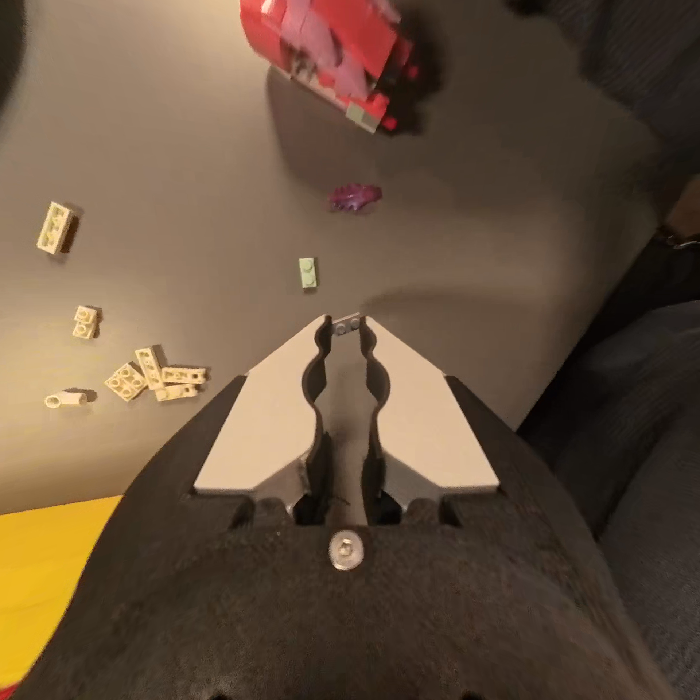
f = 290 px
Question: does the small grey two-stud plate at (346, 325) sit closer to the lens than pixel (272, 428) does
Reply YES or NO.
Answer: NO.

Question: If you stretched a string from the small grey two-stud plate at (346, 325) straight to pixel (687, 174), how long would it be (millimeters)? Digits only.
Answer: 234

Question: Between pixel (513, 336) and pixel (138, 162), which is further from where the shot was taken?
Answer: pixel (513, 336)

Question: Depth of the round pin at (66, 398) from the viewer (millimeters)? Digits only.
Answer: 162

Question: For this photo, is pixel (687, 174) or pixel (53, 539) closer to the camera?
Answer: pixel (53, 539)

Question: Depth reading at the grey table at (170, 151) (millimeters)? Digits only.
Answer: 150

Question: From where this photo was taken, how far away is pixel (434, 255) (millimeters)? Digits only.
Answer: 176

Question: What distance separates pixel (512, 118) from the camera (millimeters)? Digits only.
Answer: 165

